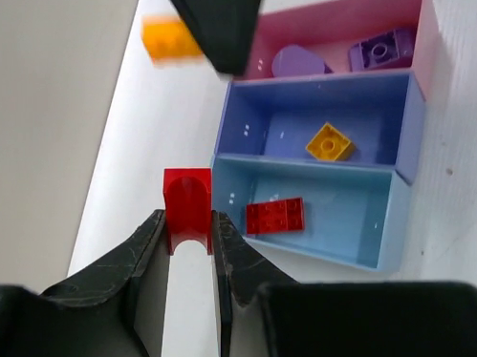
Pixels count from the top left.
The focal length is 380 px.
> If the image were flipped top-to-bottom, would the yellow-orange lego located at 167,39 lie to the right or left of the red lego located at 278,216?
Left
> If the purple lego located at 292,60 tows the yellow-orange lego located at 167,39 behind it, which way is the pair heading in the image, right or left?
Right
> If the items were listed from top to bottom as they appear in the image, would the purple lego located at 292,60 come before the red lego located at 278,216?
Yes
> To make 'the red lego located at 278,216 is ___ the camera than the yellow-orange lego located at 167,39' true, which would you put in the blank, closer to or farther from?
Farther from
